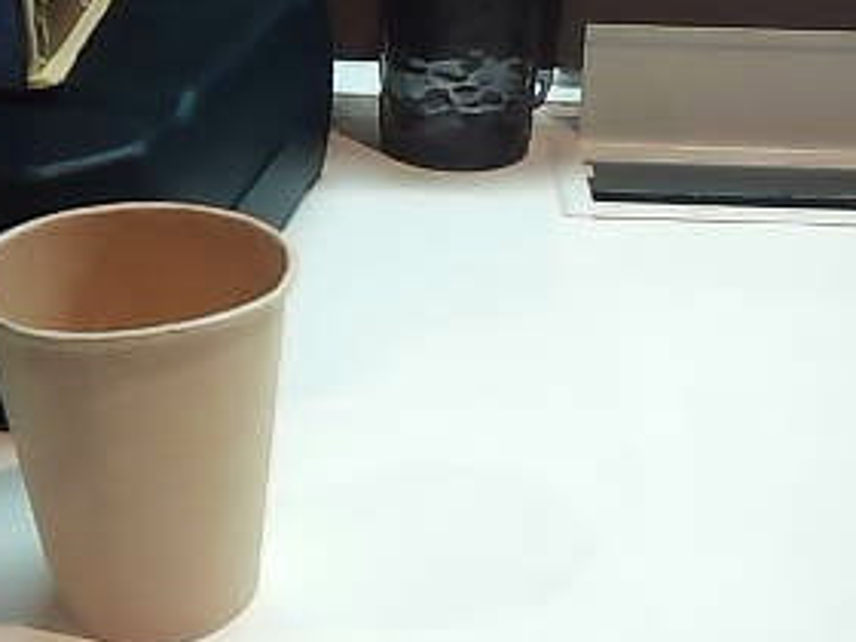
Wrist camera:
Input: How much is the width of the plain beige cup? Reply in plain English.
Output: 2.4 inches wide.
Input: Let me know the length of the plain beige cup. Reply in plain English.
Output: Roughly 4.3 inches.
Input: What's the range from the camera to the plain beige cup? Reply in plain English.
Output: I'd estimate 11.9 inches.
